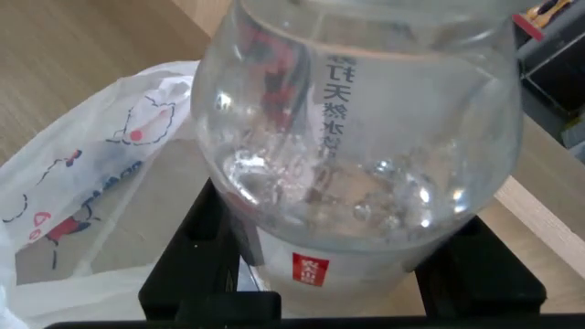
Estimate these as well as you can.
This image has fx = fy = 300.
Could you check if the spot at (148,203) is closer to the camera than 20 centimeters?
Nope.

Say which is nearer to the lens: the spot at (115,59) or the bag at pixel (87,197). Answer in a sentence.
Looking at the spot at (115,59) and the bag at pixel (87,197), the camera sits closer to the bag at pixel (87,197).

how far between the bag at pixel (87,197) and the spot at (64,222)
Use centimeters. Answer in a sentence.
The distance separating the bag at pixel (87,197) and the spot at (64,222) is roughly 3.3 centimeters.

In this picture, how far from the camera is the spot at (64,222)? Use centimeters. Answer in a sentence.
The camera sees the spot at (64,222) at a depth of 32.0 centimeters.

